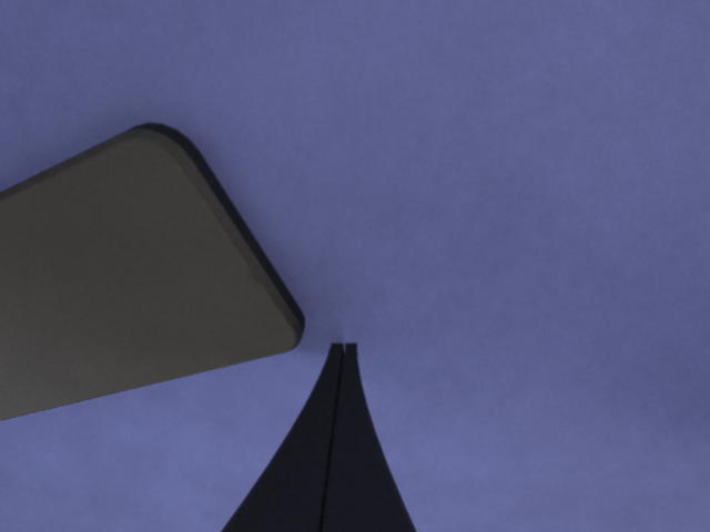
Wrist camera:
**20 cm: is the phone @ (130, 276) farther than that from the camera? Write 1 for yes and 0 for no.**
0

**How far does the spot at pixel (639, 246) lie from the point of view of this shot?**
10.0 cm

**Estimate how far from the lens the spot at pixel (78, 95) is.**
8.8 cm

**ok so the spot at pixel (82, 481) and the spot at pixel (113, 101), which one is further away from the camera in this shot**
the spot at pixel (82, 481)

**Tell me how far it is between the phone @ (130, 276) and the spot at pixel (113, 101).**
4.6 cm

